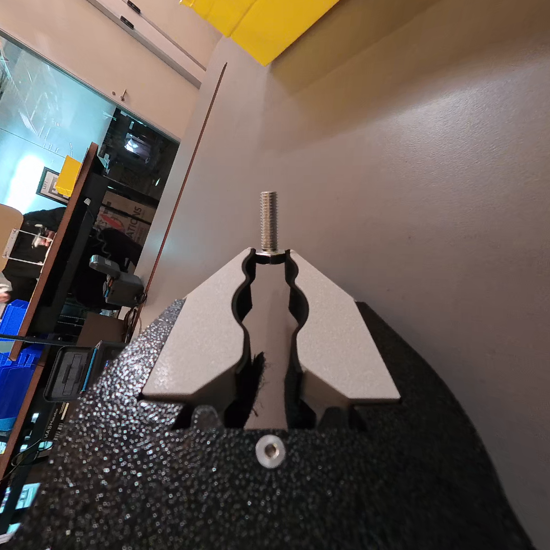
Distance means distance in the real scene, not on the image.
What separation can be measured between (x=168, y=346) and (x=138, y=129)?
4.42 meters

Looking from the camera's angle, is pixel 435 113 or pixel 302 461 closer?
pixel 302 461

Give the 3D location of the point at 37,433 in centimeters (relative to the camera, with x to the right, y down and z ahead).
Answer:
(-130.5, 87.2, 131.7)

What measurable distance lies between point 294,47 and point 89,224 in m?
1.53

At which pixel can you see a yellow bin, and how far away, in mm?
[276,13], 239 mm

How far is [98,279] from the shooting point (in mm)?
1528

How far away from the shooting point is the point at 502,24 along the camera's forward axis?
11.4 centimetres

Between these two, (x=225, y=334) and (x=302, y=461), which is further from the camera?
(x=225, y=334)

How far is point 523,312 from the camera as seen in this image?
0.267 ft

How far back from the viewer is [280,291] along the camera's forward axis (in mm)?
171

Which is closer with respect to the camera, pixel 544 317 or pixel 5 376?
pixel 544 317

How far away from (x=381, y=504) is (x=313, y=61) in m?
0.30

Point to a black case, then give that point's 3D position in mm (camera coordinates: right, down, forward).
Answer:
(69, 373), at (-298, 143, 350)

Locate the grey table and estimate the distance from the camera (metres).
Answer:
(422,237), 0.112 metres

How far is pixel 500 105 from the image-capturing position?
4.10 inches

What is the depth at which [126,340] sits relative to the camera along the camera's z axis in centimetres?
42.4

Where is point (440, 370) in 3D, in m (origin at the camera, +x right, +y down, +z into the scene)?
(0.059, 0.035, 0.092)

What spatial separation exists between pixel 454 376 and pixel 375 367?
0.130 feet

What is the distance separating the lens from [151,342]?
7.6 centimetres

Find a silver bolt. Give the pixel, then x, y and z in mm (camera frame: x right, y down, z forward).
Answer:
(269,219), at (-4, -28, 130)

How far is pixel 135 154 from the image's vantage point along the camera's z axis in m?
3.49
